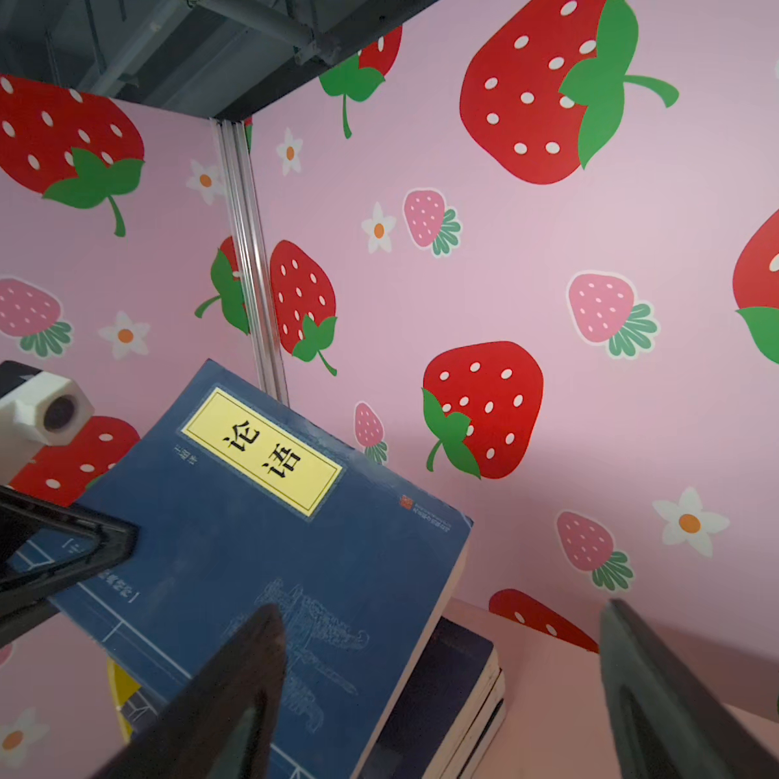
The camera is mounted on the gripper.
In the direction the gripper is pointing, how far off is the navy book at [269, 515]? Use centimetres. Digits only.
11.4
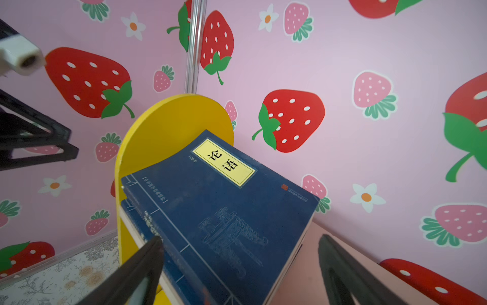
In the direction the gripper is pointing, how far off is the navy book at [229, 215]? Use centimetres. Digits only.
6.4
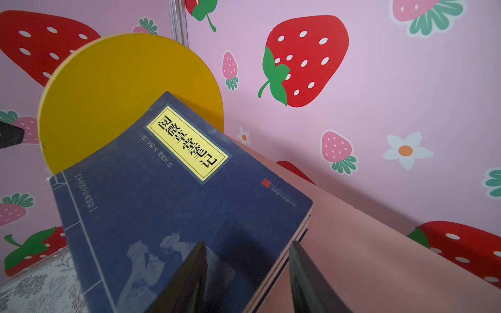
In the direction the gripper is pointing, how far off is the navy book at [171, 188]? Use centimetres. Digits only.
5.3
